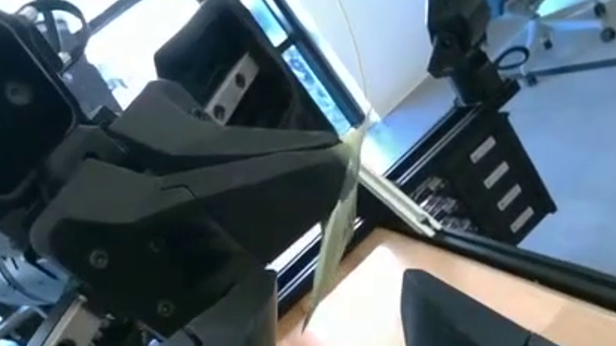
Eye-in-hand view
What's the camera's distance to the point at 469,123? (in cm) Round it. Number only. 70
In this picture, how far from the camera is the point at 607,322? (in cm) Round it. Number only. 34
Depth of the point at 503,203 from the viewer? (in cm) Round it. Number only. 71
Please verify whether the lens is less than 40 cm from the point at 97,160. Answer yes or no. Yes
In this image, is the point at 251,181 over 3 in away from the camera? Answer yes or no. Yes
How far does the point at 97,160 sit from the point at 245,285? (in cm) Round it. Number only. 9
